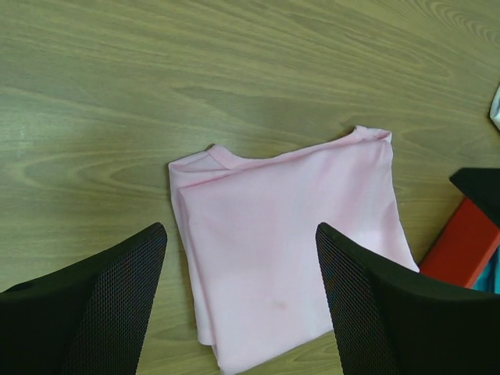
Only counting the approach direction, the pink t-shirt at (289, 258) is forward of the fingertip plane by 0.063 m.
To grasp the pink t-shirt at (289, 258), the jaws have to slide right.
